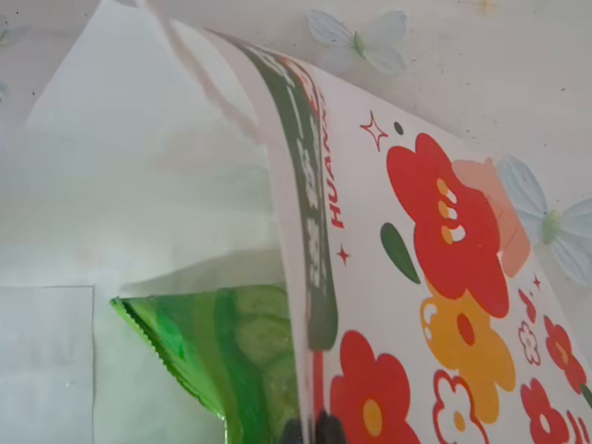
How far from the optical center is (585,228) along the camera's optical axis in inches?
15.87

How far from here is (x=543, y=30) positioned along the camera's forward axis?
1.584 ft

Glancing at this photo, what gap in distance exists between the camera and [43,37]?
0.494m

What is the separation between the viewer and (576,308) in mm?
379

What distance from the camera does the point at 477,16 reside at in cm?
49.6

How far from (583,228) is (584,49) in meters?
0.190

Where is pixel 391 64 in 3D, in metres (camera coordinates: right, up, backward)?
(0.099, 0.153, -0.473)

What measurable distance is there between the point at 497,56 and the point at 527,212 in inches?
6.56

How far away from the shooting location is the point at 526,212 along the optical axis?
40.9 centimetres

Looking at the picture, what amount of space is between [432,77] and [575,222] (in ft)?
0.597

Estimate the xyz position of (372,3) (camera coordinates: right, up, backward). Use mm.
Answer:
(87, 229, -507)

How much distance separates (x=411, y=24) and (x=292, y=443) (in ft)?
1.594

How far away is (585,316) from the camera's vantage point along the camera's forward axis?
376mm

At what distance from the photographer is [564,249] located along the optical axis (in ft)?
1.304
